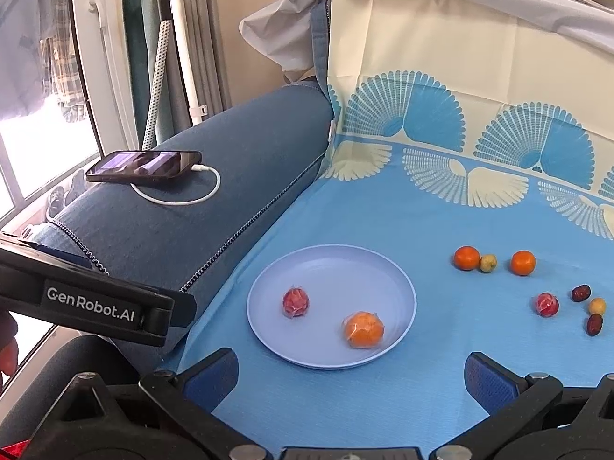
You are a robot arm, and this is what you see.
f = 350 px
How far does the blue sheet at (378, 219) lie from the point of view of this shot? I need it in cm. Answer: About 59.0 cm
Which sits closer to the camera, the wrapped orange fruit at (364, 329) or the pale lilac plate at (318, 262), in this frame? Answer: The wrapped orange fruit
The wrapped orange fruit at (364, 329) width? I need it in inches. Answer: About 1.7 in
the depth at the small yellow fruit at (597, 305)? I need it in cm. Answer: About 39.8 cm
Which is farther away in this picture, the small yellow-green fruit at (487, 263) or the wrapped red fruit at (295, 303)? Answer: The small yellow-green fruit
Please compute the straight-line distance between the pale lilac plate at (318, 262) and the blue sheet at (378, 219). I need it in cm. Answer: About 16.0 cm
